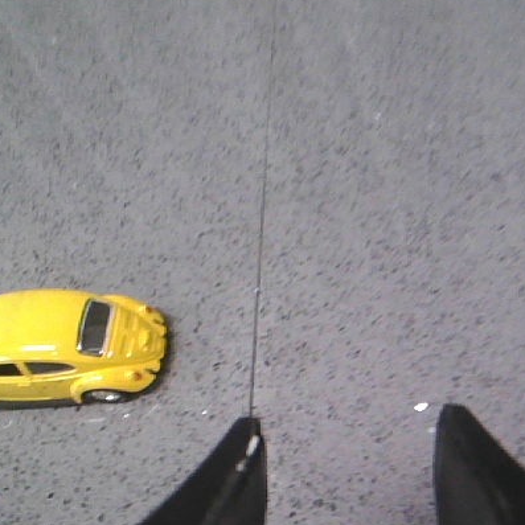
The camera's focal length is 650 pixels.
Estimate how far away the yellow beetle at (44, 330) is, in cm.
27.8
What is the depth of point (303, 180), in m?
0.351
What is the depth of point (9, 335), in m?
0.271
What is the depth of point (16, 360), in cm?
26.6
